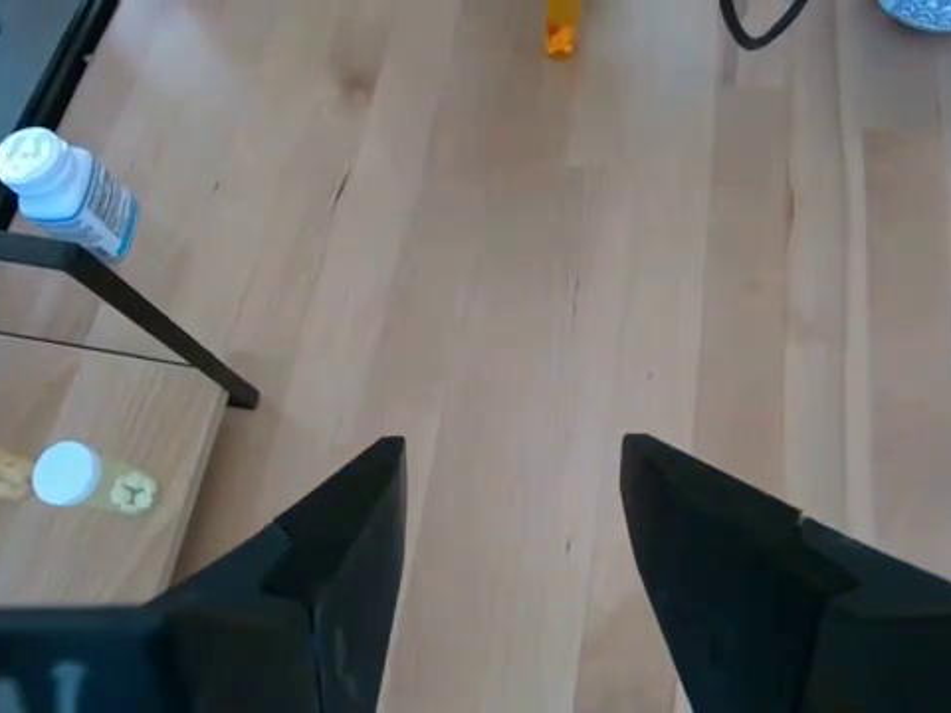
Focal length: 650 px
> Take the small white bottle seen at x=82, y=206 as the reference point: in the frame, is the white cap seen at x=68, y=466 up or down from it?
Down.
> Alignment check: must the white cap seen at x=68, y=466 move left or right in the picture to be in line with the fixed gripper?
Right.
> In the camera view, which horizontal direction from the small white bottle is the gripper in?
Right.
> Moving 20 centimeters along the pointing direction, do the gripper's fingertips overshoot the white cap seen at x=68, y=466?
Yes.
